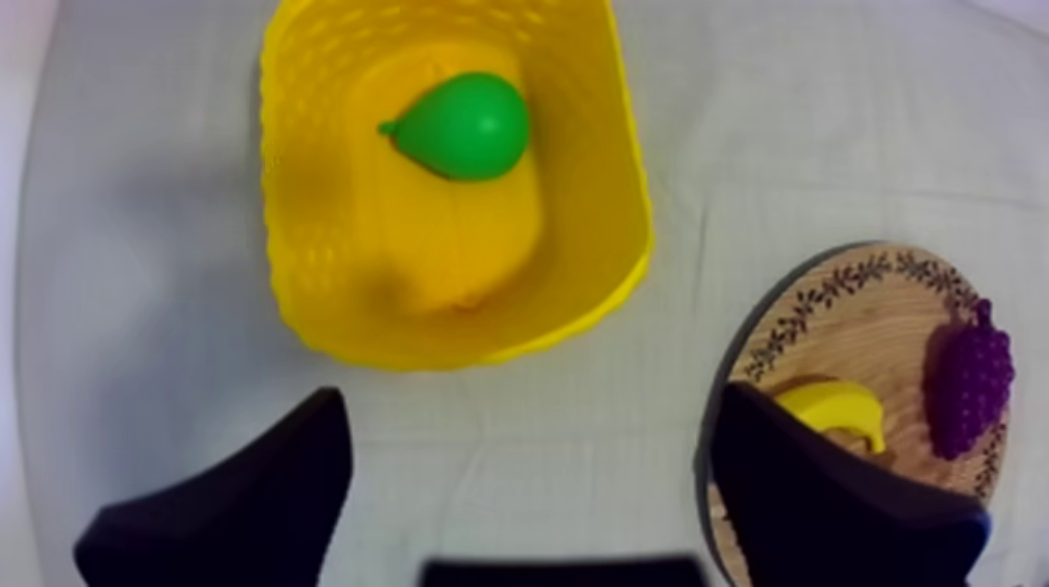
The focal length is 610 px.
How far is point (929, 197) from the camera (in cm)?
43.8
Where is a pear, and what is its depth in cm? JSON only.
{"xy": [464, 125], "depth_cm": 33.8}
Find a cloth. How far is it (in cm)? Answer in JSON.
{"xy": [812, 141], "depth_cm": 43.5}
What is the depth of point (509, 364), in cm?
41.0
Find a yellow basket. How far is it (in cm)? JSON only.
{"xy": [617, 234], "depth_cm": 31.9}
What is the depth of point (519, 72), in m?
0.399
